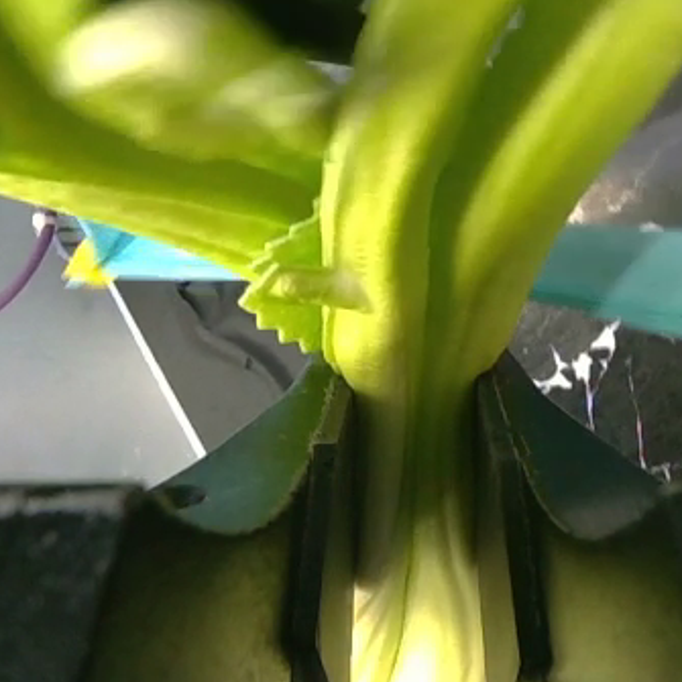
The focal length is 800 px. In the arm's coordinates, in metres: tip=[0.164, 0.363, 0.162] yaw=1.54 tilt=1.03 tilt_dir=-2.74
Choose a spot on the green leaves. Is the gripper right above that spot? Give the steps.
Green leaves: at (440, 151)
Where the gripper would land: (669, 305)
Offset right in the picture: about 0.032 m, ignoring height (the point only appears left of the landing spot because of the viewpoint)
Offset up in the picture: about 0.029 m
Picture right, in the arm's axes = (cos(yaw), sin(yaw)) = (cos(1.54), sin(1.54)) = (0.031, 1.000)
Picture up, in the arm's axes = (-sin(yaw), cos(yaw)) = (-1.000, 0.031)
Move = offset right * picture right + offset up * picture up = 0.032 * (0.031, 1.000) + 0.029 * (-1.000, 0.031) = (-0.028, 0.033) m
New position = tip + move = (0.164, 0.363) + (-0.028, 0.033) = (0.136, 0.396) m
Length of the move = sqrt((-0.028)^2 + 0.033^2) = 0.043 m
Lined up (within 0.02 m)? 0.043 >= 0.02, so no
